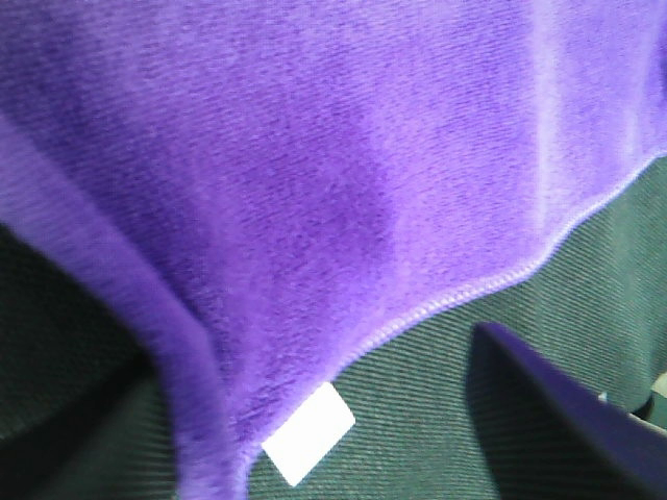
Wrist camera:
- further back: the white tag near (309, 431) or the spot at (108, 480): The white tag near (309, 431)
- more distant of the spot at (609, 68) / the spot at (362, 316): The spot at (609, 68)
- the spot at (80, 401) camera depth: 84mm
